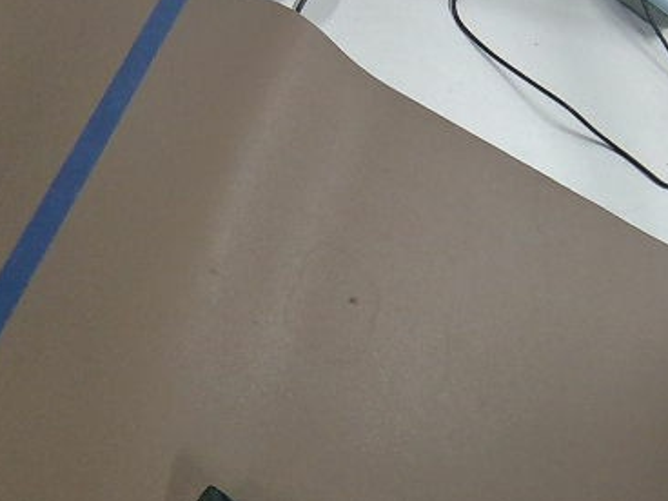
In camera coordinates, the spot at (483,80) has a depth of 59.8 centimeters.
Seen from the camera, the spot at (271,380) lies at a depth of 32.2 centimeters.
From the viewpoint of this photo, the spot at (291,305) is 33.8 centimeters away.
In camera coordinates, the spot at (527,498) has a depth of 34.9 centimeters.
